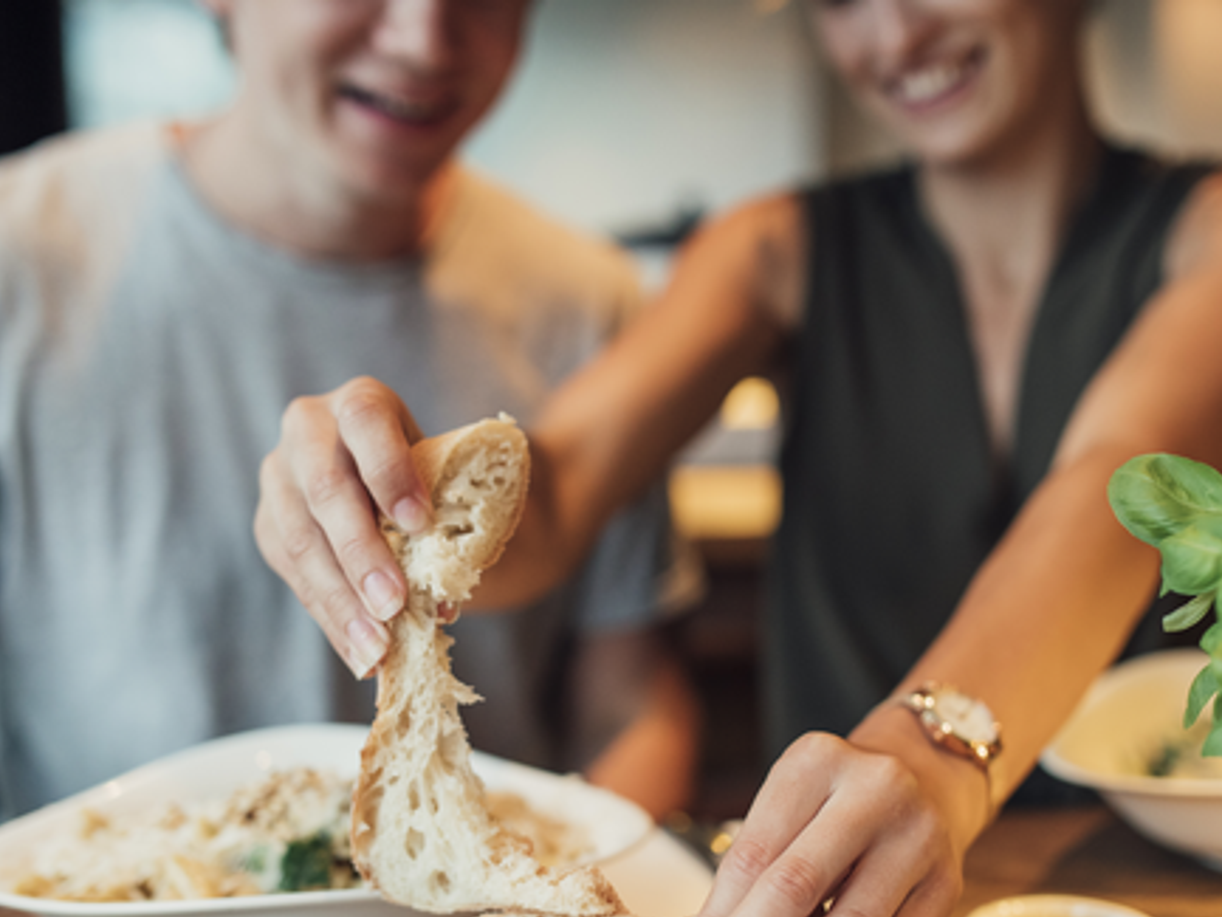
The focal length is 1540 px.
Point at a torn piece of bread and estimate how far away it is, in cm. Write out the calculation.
Pixel: (424, 718)
Edges: (447, 435), (447, 909)
Size in the image = 909 - 435 = 474 px
Real size ≈ 15.3 cm
Distance = focal length × real size / size in the image = 1540 × 15.3 / 474 = 49.7 cm
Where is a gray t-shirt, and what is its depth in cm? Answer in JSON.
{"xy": [150, 438], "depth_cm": 92.4}
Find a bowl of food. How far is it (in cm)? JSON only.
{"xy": [255, 867], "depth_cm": 56.1}
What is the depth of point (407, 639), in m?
0.501
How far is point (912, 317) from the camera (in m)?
0.930
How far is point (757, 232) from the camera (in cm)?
95.7
